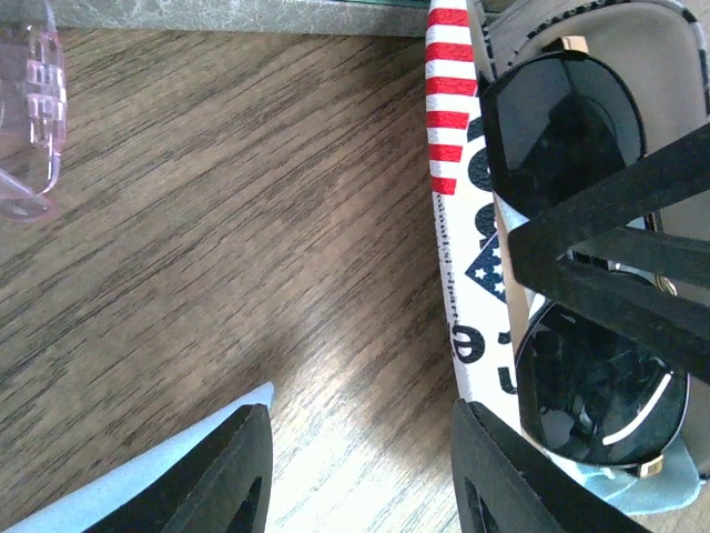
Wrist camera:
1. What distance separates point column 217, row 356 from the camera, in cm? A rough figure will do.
roughly 12 cm
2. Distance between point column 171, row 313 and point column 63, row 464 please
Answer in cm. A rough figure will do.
roughly 4 cm
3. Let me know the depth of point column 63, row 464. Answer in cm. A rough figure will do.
roughly 11 cm
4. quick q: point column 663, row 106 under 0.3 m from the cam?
yes
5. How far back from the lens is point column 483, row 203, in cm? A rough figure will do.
roughly 10 cm
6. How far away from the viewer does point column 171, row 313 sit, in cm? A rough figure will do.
roughly 12 cm
